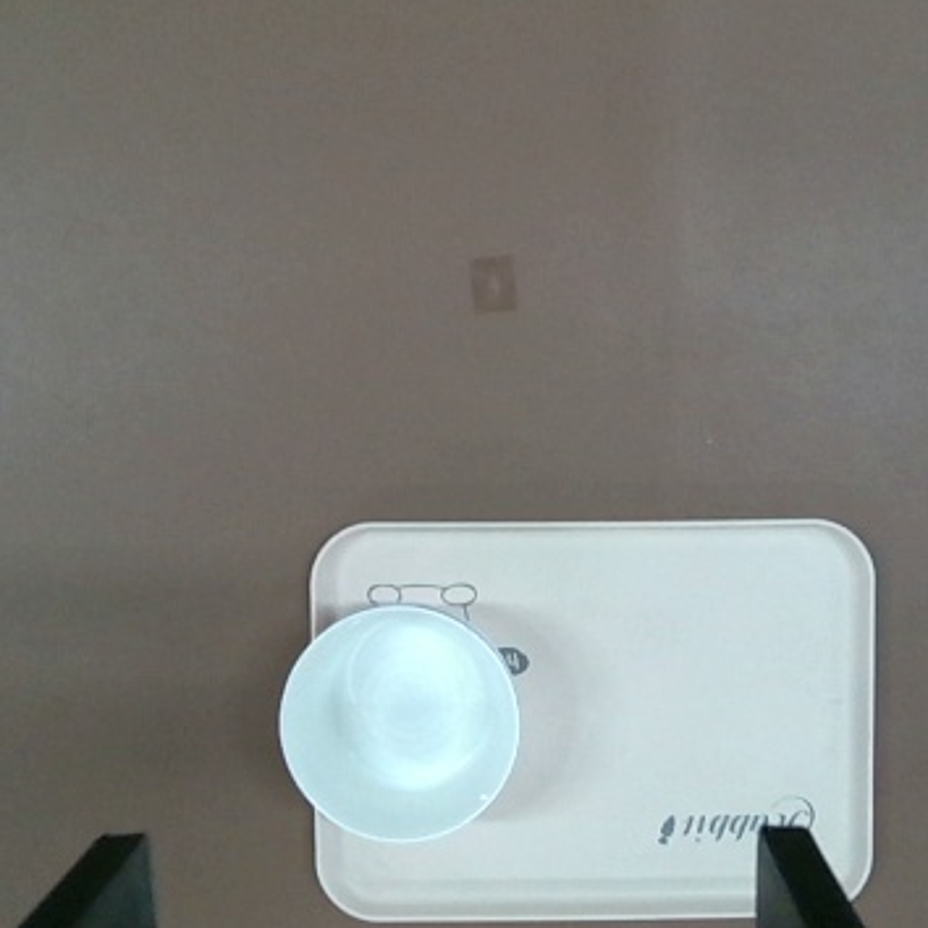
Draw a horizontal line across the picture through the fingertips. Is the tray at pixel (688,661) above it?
Yes
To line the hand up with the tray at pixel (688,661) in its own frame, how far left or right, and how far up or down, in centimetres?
9.9cm to the right / 8.0cm down
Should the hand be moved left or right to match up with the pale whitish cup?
Left
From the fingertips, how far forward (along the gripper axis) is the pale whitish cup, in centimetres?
~37.2cm
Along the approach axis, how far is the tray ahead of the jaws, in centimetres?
~38.9cm
